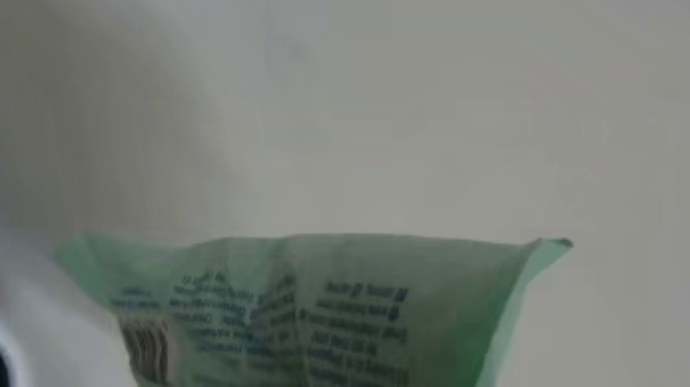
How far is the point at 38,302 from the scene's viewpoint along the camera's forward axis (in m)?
0.235

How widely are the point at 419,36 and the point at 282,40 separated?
0.037 m

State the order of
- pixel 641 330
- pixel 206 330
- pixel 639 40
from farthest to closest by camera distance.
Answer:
pixel 641 330 → pixel 639 40 → pixel 206 330

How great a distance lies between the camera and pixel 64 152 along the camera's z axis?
8.09 inches

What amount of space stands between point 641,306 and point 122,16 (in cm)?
16.6

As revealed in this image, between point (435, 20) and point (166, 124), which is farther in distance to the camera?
point (166, 124)

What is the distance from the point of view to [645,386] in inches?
7.40

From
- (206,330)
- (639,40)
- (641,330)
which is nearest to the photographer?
(206,330)

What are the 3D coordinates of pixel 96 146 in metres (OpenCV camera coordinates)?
(-0.075, -0.014, 0.202)

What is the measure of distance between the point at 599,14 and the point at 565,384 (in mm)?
111

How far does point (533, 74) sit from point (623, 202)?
0.042 metres

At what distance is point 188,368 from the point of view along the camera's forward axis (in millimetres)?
117

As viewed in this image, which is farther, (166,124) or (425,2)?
(166,124)

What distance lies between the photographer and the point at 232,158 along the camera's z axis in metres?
0.192

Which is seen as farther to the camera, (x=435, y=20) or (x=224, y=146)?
(x=224, y=146)

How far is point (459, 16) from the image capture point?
0.159m

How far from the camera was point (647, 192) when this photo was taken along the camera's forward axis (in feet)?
0.539

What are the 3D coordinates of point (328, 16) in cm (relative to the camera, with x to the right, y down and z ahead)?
(-0.4, -4.5, 16.7)

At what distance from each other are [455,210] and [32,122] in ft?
0.430

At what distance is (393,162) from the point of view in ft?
0.589

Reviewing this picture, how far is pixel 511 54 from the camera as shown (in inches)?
6.26

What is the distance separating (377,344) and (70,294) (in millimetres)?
182

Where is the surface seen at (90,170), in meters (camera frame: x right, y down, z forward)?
(-0.078, -0.007, 0.206)
